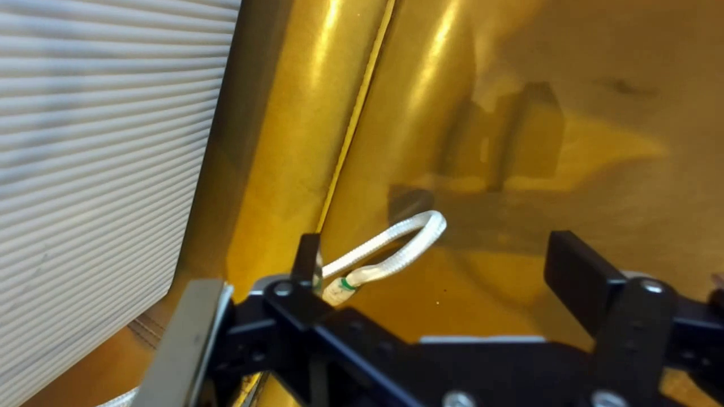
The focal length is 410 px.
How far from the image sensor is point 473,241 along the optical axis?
0.230 m

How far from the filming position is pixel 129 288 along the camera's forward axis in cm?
25.0

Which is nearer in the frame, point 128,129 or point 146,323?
point 128,129

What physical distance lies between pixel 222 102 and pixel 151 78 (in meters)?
0.062

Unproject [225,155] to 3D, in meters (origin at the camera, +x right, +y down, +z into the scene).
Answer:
(-0.084, -0.030, 0.258)

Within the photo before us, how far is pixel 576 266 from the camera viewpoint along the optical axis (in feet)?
0.452

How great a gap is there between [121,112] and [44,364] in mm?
134

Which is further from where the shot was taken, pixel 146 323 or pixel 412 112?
pixel 146 323

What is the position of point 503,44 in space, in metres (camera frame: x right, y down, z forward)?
(0.067, -0.075, 0.196)

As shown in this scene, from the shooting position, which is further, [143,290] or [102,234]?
[143,290]

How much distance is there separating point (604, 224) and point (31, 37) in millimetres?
248

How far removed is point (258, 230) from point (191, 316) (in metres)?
0.166

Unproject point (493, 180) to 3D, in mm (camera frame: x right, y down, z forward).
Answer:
(69, -12, 216)

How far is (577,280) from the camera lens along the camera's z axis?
137 millimetres

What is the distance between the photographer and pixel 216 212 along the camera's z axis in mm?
274

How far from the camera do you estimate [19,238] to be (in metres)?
0.161

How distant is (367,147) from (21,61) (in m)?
0.149

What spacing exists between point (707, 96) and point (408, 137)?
0.133m

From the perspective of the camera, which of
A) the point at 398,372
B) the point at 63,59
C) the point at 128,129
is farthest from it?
the point at 128,129

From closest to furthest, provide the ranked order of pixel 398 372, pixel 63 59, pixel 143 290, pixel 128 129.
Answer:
pixel 398 372 < pixel 63 59 < pixel 128 129 < pixel 143 290

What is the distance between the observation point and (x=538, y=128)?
0.668 feet

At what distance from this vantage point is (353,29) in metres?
0.210

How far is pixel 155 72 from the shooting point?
189mm
